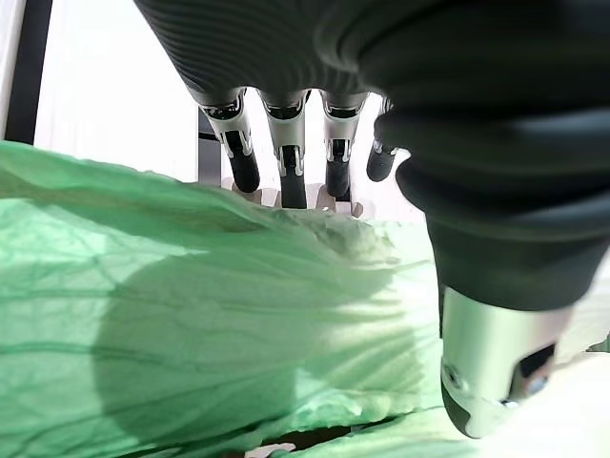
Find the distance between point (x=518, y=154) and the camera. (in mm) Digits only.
50
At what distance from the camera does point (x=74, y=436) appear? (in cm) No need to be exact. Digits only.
11
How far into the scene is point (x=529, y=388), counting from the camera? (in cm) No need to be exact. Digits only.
9
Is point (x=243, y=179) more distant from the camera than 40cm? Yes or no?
No.
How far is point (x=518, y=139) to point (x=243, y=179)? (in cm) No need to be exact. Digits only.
13
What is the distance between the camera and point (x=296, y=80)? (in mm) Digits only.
83
